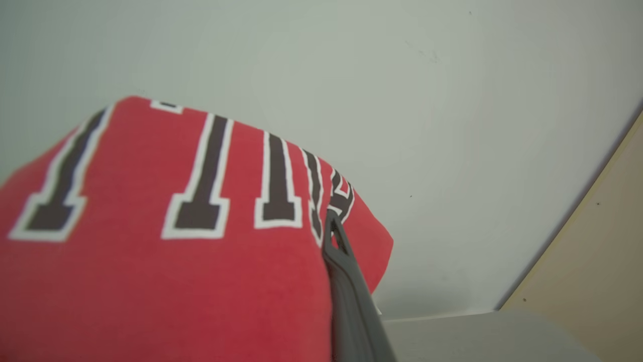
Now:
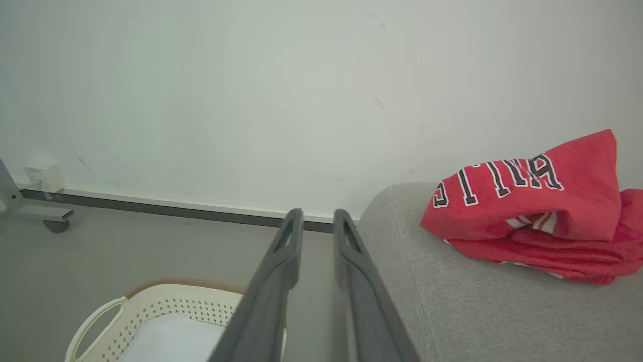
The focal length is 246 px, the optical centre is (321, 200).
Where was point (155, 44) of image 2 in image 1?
out of view
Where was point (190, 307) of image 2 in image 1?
out of view
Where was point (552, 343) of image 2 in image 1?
out of view
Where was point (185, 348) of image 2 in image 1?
out of view
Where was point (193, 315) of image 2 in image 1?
out of view
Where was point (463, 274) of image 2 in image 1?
out of view
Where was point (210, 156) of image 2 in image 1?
out of view
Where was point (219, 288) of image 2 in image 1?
out of view
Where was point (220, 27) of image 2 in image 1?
out of view
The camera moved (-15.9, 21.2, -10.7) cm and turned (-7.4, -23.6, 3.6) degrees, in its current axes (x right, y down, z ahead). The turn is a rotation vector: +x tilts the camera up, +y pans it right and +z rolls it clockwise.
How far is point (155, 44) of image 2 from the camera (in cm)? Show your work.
Same point in image 1: out of view, so can't triangulate
Depth by eye ≈ 57.0 cm
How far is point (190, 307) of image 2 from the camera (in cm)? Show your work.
Same point in image 1: out of view, so can't triangulate
Depth by eye ≈ 48.5 cm
